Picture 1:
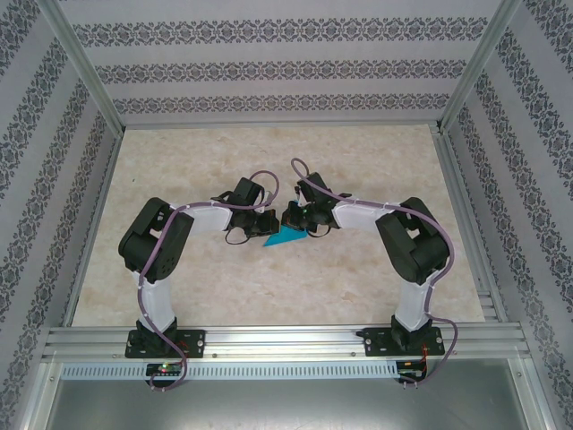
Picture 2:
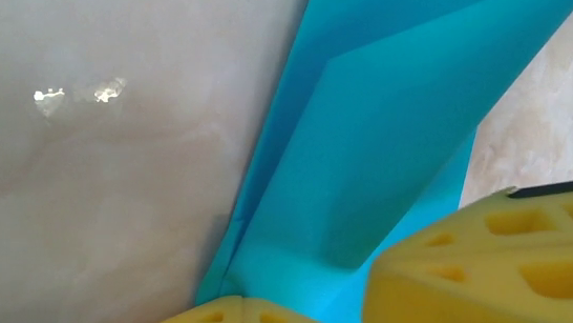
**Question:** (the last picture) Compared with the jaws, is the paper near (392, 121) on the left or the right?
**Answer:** Right

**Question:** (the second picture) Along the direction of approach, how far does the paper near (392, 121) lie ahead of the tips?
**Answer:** 32 millimetres

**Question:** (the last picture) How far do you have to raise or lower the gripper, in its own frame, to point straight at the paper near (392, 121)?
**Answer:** Up: 36 millimetres

